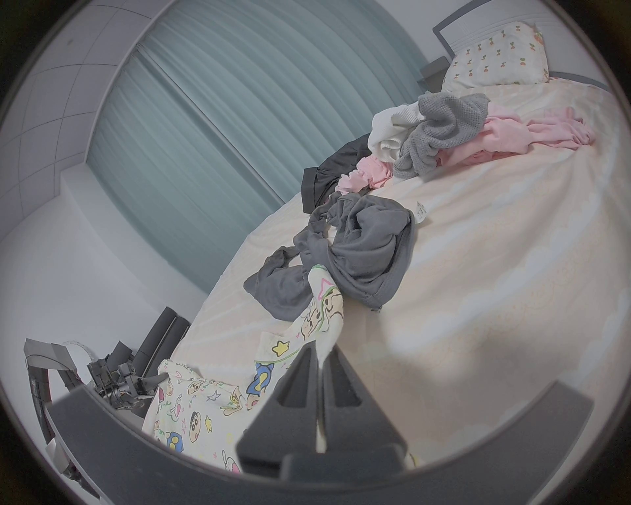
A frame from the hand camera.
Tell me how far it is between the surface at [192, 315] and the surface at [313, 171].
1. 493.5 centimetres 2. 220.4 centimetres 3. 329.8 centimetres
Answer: 2.
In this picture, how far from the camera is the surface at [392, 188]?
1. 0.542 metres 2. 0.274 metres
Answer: 2.
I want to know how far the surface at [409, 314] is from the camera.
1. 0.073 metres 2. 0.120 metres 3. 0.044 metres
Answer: 2.
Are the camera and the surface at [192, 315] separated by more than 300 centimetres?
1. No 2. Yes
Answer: 1.
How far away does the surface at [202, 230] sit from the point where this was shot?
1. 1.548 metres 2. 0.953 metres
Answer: 1.
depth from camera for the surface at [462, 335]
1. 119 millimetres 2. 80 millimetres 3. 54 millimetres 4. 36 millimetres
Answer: 2.
